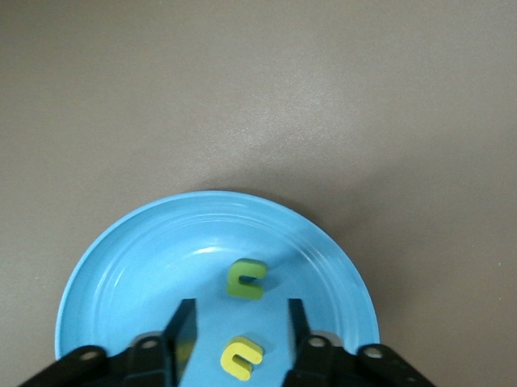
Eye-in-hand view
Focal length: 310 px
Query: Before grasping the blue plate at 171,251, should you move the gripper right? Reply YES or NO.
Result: NO
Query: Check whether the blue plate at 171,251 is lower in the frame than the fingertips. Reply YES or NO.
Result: NO.
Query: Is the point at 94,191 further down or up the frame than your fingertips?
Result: The point at 94,191 is further up in the frame.
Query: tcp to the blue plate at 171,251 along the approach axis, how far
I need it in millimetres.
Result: Around 41 millimetres to go.
